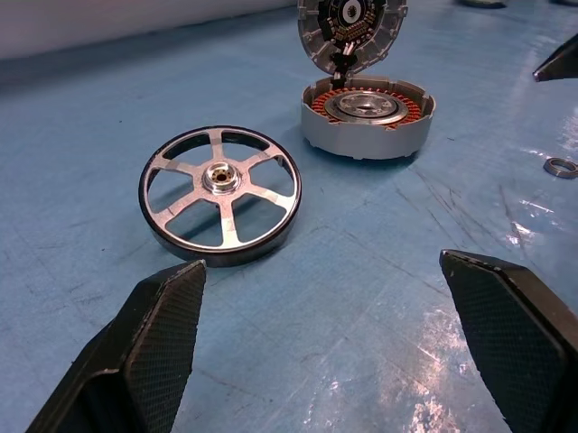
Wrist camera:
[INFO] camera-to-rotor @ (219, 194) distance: 17.7 cm
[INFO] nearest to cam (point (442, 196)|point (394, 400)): point (394, 400)
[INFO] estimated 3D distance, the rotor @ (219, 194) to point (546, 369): 14.5 cm
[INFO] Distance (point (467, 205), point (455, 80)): 20.6 cm
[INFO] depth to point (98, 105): 30.1 cm
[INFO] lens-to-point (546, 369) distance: 6.4 cm
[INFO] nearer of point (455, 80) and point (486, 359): point (486, 359)
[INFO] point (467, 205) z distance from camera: 21.1 cm
